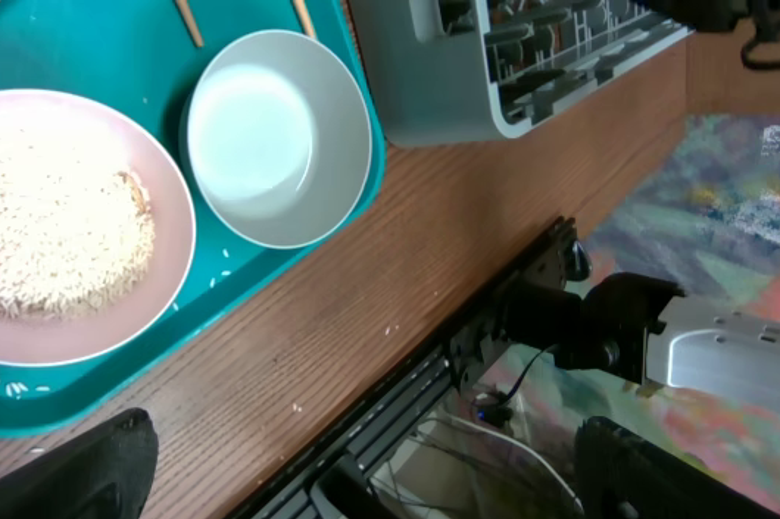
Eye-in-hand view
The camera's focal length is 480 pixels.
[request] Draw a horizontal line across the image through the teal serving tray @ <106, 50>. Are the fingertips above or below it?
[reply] below
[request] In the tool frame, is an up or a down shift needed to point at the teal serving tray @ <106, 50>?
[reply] up
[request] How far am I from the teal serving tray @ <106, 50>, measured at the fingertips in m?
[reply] 0.248
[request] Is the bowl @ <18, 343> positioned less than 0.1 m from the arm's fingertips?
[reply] no
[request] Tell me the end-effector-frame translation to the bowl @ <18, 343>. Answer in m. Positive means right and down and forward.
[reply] -0.161, 0.056, 0.109
